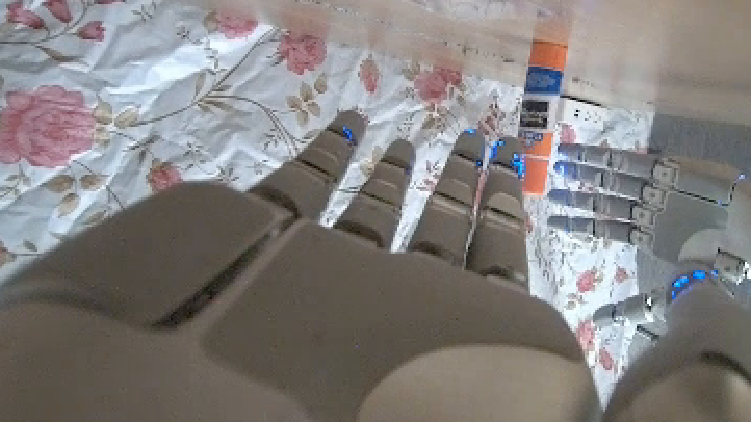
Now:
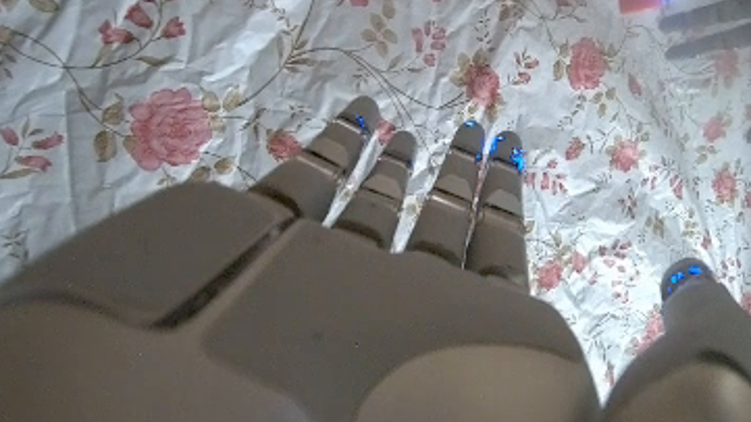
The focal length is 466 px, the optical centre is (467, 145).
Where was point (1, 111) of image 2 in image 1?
out of view
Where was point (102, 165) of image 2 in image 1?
out of view
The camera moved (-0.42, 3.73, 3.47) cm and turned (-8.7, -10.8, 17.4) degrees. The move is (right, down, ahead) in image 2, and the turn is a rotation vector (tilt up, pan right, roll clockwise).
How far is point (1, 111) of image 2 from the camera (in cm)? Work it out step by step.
In image 1: out of view, so can't triangulate
Depth: about 43.9 cm
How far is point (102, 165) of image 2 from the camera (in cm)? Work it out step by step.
In image 1: out of view, so can't triangulate
Depth: about 48.2 cm
